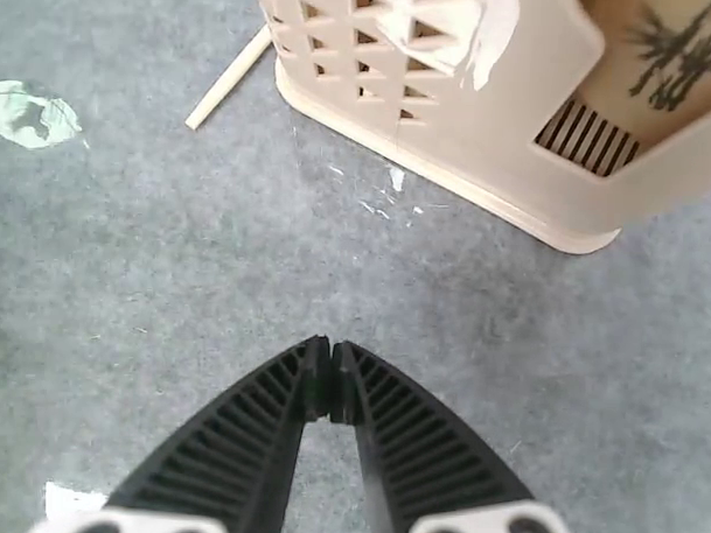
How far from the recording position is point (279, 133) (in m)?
0.202

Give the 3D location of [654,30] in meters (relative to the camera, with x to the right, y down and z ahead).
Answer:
(0.053, -0.042, 0.091)

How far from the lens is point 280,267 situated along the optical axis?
0.195m

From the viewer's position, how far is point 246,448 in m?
0.091

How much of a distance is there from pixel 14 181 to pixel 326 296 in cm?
12.4

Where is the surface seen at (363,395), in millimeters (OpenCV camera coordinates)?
(2, 26, 107)

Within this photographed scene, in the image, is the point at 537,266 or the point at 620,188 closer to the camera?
the point at 620,188

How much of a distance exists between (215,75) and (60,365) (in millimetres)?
121

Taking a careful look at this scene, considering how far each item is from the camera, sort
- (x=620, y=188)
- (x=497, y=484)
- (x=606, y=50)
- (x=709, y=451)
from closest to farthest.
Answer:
1. (x=497, y=484)
2. (x=606, y=50)
3. (x=620, y=188)
4. (x=709, y=451)

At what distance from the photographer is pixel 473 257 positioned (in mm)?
194

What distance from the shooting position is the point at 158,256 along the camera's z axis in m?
0.196

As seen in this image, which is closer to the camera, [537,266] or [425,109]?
[425,109]

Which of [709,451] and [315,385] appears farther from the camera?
[709,451]

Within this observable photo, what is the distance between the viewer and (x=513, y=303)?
191 mm

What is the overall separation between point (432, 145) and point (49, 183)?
14.2 cm

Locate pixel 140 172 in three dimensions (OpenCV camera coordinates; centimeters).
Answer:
(-8.0, -3.5, 20.1)

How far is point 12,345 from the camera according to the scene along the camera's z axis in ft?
0.630

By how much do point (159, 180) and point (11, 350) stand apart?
8.0 cm

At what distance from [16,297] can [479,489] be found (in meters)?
0.183

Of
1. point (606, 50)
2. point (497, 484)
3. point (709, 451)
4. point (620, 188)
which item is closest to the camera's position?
point (497, 484)

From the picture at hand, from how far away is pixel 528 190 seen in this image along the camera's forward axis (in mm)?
170

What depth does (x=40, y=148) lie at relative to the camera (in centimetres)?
20.3

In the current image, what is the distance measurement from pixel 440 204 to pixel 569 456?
0.101m
